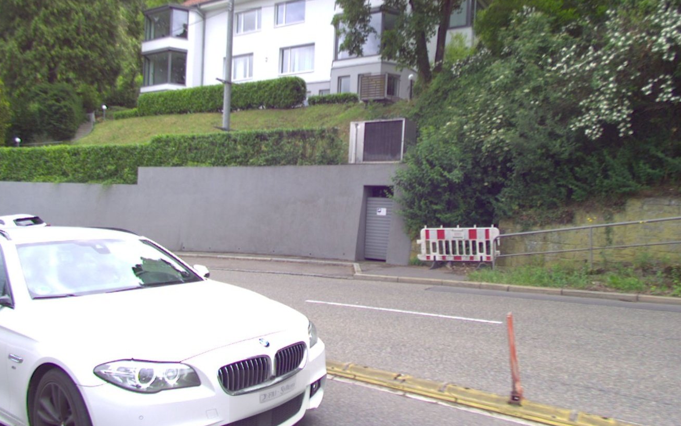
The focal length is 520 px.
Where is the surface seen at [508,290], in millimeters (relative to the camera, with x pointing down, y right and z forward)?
(1486, 3280, 10310)

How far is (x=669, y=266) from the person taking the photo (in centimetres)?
969

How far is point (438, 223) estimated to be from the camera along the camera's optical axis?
14.0m

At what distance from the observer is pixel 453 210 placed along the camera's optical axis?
14.4 m

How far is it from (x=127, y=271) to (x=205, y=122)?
81.1ft

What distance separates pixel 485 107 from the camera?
13860 mm

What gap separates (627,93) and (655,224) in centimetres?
274

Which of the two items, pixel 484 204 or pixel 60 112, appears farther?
pixel 60 112

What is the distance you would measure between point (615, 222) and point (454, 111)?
6511mm

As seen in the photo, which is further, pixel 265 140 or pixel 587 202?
pixel 265 140

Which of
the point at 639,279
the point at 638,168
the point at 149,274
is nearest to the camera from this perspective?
the point at 149,274

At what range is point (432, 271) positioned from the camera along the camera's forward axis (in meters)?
12.8

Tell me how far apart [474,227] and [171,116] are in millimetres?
23077

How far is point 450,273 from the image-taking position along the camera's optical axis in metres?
12.4

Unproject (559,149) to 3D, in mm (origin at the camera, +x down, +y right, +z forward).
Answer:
(-1390, 4959, 11999)

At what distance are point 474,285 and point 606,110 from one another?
4.55 meters

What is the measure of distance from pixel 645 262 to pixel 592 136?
2845 mm

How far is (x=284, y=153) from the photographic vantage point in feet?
59.5

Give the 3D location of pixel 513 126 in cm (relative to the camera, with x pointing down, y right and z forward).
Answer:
(-216, 442, 1353)

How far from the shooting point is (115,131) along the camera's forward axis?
1246 inches

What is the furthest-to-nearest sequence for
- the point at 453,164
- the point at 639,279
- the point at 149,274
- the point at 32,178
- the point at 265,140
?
the point at 32,178 > the point at 265,140 > the point at 453,164 > the point at 639,279 > the point at 149,274

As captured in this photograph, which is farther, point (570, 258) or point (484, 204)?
point (484, 204)

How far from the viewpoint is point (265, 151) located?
19236 millimetres
